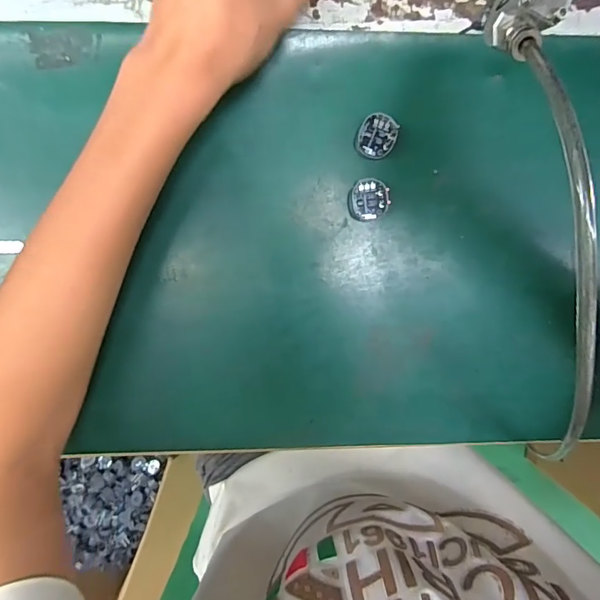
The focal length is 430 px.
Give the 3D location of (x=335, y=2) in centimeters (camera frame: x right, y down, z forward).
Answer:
(2.4, -19.9, 28.7)

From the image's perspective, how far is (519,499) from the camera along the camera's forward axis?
12.51 inches

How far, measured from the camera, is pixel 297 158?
300 millimetres

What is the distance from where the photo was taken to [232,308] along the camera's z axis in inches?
12.32

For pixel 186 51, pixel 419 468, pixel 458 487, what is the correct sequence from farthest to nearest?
1. pixel 419 468
2. pixel 458 487
3. pixel 186 51

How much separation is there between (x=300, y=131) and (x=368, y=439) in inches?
9.04

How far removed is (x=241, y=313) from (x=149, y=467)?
68.0 centimetres

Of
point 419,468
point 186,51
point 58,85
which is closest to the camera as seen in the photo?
point 186,51

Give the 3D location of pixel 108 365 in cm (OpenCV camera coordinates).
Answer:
(-13.6, 4.7, 30.5)

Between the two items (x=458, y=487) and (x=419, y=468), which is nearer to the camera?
(x=458, y=487)

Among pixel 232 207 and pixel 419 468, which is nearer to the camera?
pixel 232 207

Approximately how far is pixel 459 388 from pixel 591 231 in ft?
0.625

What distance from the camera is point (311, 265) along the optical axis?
31.0 cm

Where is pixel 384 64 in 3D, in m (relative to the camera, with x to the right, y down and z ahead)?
(0.057, -0.158, 0.287)

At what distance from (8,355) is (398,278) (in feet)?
0.799

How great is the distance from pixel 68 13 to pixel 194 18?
0.123 meters

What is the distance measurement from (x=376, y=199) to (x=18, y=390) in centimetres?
24.3

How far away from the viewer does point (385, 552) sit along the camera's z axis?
273mm

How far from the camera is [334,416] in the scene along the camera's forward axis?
321mm

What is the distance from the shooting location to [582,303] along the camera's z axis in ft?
0.526

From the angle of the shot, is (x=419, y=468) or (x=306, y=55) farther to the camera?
(x=419, y=468)

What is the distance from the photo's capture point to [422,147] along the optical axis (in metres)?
0.298

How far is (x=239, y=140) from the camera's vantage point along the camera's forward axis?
290 millimetres
